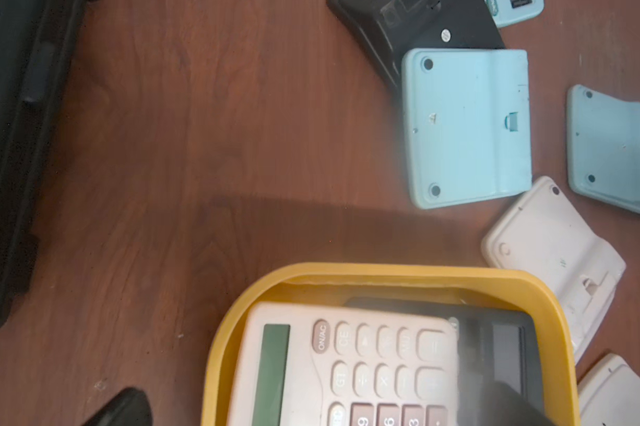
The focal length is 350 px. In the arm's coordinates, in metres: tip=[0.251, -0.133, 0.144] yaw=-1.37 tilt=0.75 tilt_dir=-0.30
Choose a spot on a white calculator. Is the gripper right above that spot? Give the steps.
White calculator: at (344, 390)
Where the gripper would land: (240, 332)
Offset right in the picture ≈ 0.059 m
Offset up in the picture ≈ -0.033 m
Picture right, in the arm's axes = (cos(yaw), sin(yaw)) = (cos(-1.37), sin(-1.37)) = (0.199, -0.980)
Picture up, in the arm's axes = (-sin(yaw), cos(yaw)) = (0.980, 0.199)
Move = offset right · picture right + offset up · picture up = 0.059 · (0.199, -0.980) + (-0.033) · (0.980, 0.199) = (-0.021, -0.064) m
Goal = tip + move = (0.251, -0.133) + (-0.021, -0.064) = (0.230, -0.197) m
Distance to move = √((-0.021)² + (-0.064)²) = 0.067 m
Lined up (within 0.02 m)? 0.067 ≥ 0.02, so no
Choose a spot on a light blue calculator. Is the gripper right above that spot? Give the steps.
Light blue calculator: at (466, 99)
Where the gripper would land: (240, 332)
Offset right in the picture ≈ 0.180 m
Offset up in the picture ≈ 0.155 m
Picture right, in the arm's axes = (cos(yaw), sin(yaw)) = (cos(-1.37), sin(-1.37)) = (0.199, -0.980)
Picture up, in the arm's axes = (-sin(yaw), cos(yaw)) = (0.980, 0.199)
Move = offset right · picture right + offset up · picture up = 0.180 · (0.199, -0.980) + 0.155 · (0.980, 0.199) = (0.188, -0.146) m
Goal = tip + move = (0.251, -0.133) + (0.188, -0.146) = (0.439, -0.279) m
Distance to move = √(0.188² + (-0.146)²) = 0.238 m
Lined up (within 0.02 m)? 0.238 ≥ 0.02, so no
